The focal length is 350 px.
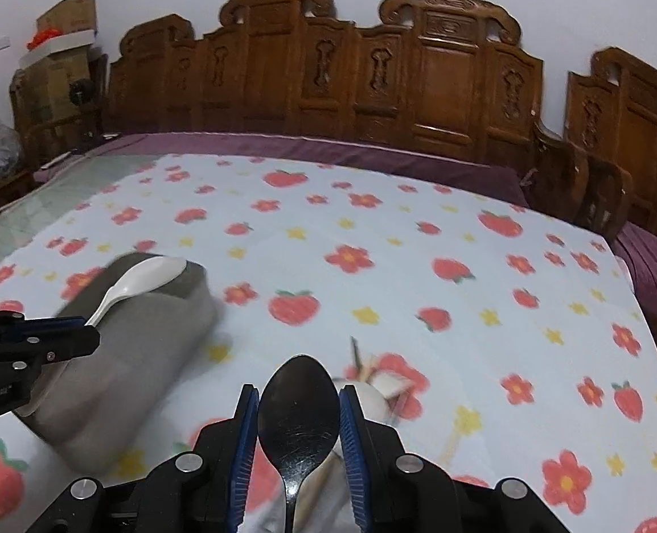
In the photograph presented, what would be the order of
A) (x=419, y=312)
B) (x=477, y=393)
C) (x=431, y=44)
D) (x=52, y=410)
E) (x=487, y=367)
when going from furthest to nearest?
(x=431, y=44) → (x=419, y=312) → (x=487, y=367) → (x=477, y=393) → (x=52, y=410)

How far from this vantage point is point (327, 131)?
1.292 metres

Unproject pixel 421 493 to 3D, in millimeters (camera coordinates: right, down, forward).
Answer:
(21, 48, 63)

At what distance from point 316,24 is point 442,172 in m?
0.786

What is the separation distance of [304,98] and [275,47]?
275mm

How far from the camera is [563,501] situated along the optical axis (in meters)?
0.179

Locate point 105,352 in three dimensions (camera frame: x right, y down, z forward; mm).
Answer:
(-145, 52, 189)

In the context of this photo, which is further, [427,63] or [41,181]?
[41,181]

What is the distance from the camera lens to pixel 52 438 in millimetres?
153

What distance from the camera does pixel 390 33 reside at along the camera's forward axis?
42.85 inches

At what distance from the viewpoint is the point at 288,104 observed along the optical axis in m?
1.308

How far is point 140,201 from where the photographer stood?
567mm

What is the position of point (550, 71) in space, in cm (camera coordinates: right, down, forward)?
(82.1, -74.3, 95.0)

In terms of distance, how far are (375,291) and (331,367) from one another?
0.375ft

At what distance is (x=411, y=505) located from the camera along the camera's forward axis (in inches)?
2.49

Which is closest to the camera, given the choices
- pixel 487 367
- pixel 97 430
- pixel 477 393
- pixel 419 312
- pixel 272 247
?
pixel 97 430

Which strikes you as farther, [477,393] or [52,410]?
[477,393]

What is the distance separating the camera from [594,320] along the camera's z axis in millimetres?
350

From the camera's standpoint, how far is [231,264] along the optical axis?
406 mm

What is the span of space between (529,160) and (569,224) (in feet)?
2.062

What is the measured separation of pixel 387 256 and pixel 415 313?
10.2 cm

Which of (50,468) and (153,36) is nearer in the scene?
(50,468)

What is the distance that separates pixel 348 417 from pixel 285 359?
0.198 meters
